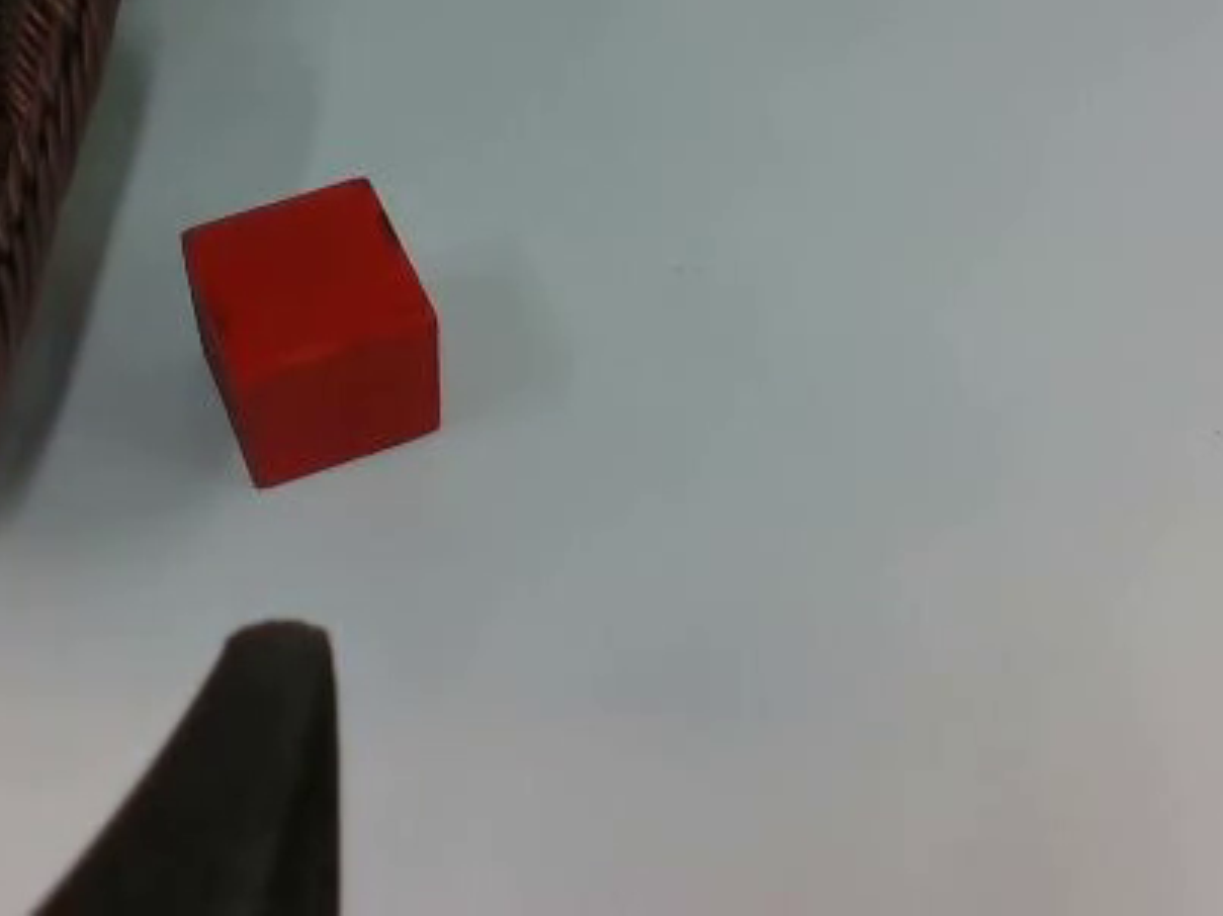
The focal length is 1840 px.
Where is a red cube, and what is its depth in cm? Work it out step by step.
Location: (314, 310)
Opposite edges: (277, 206), (361, 456)
Span in the image = √((361 − 277)² + (456 − 206)²) = 264 px
True span ≈ 6.6 cm
Distance = focal length × true span ÷ span in the image = 1840 × 6.6 ÷ 264 = 46.0 cm
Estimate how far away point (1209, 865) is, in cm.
38.8
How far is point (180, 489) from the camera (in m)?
0.459
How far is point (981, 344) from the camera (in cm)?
47.7
